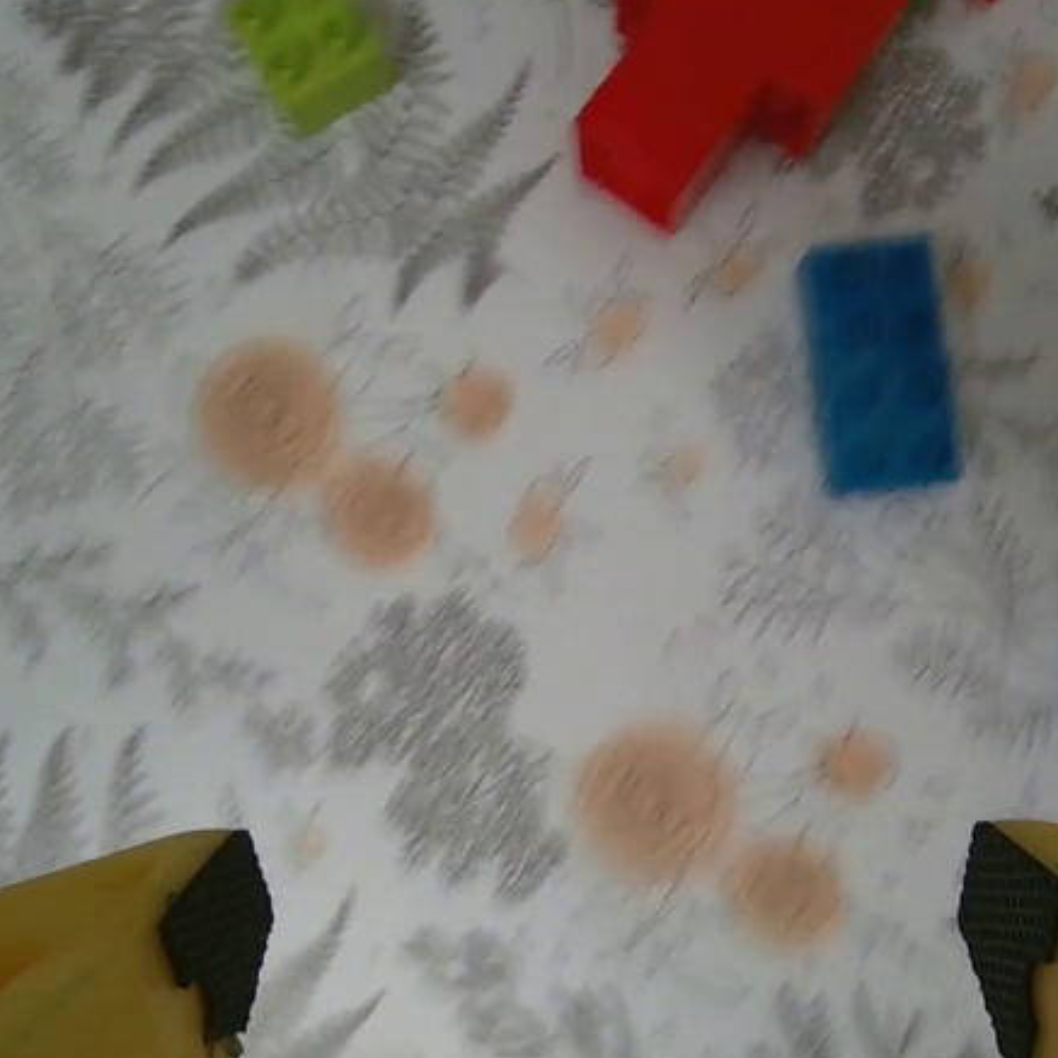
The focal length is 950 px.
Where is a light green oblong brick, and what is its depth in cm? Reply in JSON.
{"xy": [303, 32], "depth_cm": 24.2}
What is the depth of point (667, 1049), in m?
0.246
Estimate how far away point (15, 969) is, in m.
0.069
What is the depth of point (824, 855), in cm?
24.8
